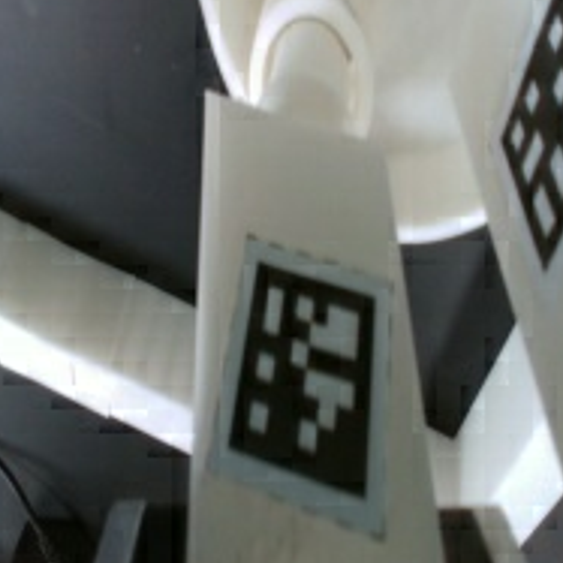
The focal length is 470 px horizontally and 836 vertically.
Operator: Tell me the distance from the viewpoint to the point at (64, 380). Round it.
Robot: ~21 centimetres
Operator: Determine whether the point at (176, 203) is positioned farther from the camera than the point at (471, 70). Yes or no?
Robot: Yes
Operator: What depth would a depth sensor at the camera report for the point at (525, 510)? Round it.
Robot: ~18 centimetres
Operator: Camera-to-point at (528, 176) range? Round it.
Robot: ~9 centimetres
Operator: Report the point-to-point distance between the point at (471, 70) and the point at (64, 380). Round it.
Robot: ~18 centimetres
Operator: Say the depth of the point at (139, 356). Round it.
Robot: ~20 centimetres
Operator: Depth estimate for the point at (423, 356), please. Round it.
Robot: ~21 centimetres
